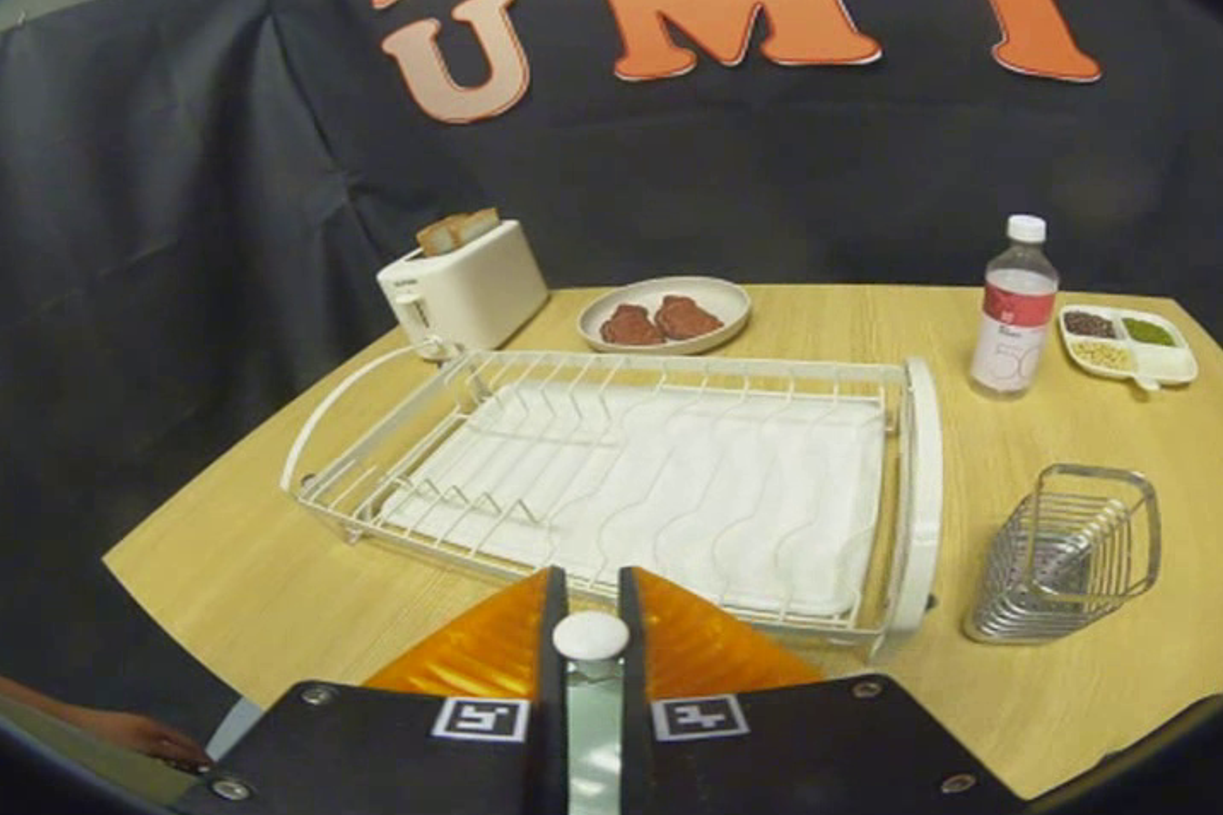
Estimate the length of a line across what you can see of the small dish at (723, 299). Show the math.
Actual size ≈ 19.6 cm
Edge pixels: (581, 316), (749, 316)
Size in pixels = 749 - 581 = 168 px
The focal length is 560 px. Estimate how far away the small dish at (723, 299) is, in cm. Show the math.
Distance from the camera = focal length * actual size / size in pixels = 560 * 19.6 / 168 = 65.3 cm
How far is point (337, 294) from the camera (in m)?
0.95
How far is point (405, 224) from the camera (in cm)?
91.7
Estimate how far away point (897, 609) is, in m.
0.17
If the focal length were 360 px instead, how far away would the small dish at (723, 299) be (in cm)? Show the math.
Distance from the camera = focal length * actual size / size in pixels = 360 * 19.6 / 168 = 42.0 cm
